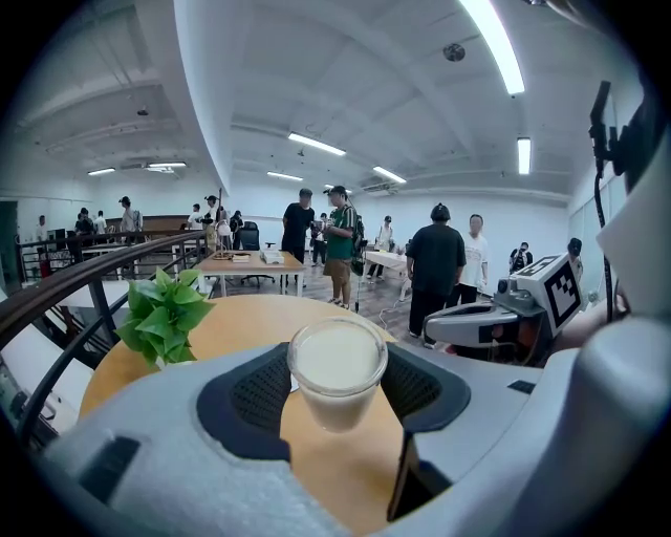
Which is closer to where the photo was taken from, the cup at (x=338, y=369) or the surface at (x=262, y=313)?

The cup at (x=338, y=369) is nearer.

Let me check the distance from the surface at (x=253, y=155) to the cup at (x=338, y=369).

I'd say 6.12 m.

Which is farther from the spot the photo was taken from, the surface at (x=277, y=253) or the surface at (x=295, y=152)?

The surface at (x=295, y=152), it's more distant.

Say how far the surface at (x=295, y=152) is from the surface at (x=406, y=135).

Straight line: 3.17 m.

Measure how far the surface at (x=277, y=253) and the surface at (x=262, y=313) are from each other.

Best guess: 1.18 m.

Checking: how far is the surface at (x=253, y=155) from my camera right now?

I'd say 4.18 m.

What's nearer the camera in this picture, the surface at (x=419, y=157) or the surface at (x=406, y=135)?

The surface at (x=406, y=135) is nearer the lens.

